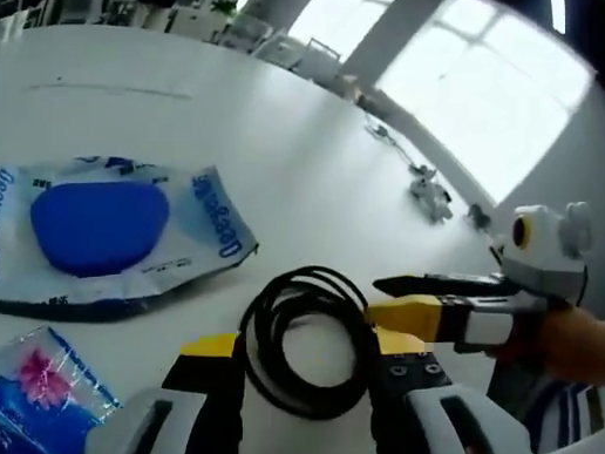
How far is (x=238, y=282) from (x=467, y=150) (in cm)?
225.0

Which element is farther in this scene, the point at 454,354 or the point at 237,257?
the point at 454,354

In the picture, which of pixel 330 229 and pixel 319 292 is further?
pixel 330 229

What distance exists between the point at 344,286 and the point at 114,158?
0.782ft

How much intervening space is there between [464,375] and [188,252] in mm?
351

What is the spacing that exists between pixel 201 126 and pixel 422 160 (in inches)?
50.86

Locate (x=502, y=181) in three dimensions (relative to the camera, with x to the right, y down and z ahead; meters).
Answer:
(1.618, -0.371, 1.508)

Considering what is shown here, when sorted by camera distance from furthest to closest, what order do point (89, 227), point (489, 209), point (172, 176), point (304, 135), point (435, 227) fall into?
point (489, 209)
point (435, 227)
point (304, 135)
point (172, 176)
point (89, 227)

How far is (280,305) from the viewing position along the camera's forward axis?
0.164 metres

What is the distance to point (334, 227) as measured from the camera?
0.289m

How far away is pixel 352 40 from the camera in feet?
8.233

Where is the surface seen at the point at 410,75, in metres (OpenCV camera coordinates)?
(1.097, -1.520, 1.996)

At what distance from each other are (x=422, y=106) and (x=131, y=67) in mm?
2396

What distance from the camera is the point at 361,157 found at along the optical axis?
545 mm

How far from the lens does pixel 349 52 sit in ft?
8.162

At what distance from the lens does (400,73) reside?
6.793 ft

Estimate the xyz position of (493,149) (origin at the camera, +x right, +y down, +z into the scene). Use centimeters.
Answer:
(158.3, -64.2, 154.4)

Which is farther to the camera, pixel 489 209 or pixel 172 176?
pixel 489 209

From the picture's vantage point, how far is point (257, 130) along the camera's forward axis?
0.350 m

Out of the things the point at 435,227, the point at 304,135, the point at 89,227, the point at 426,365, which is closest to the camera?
the point at 426,365

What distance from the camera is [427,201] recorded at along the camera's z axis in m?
0.592

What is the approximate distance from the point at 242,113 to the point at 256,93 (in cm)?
15.1

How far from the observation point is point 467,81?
159.7 cm
